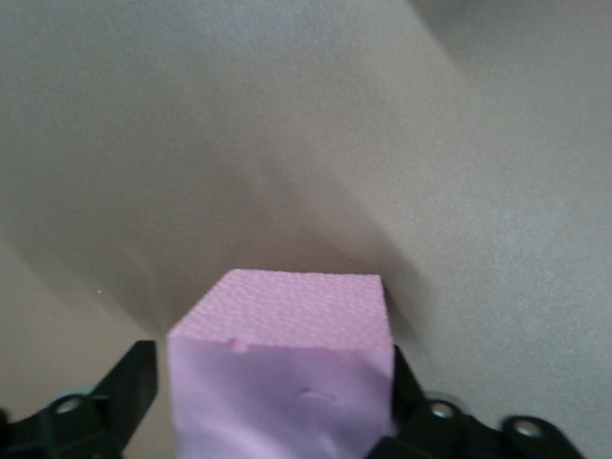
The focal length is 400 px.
Under 10 centimetres from my fingertips to the pink block @ (282, 360)? Return a boolean.
True
